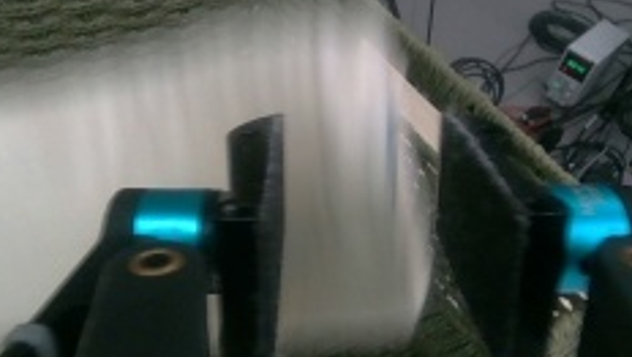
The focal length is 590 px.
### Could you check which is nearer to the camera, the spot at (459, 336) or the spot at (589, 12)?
spot at (459, 336)

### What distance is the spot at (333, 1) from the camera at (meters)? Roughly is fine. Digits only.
0.3

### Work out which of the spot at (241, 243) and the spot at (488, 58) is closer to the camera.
spot at (241, 243)

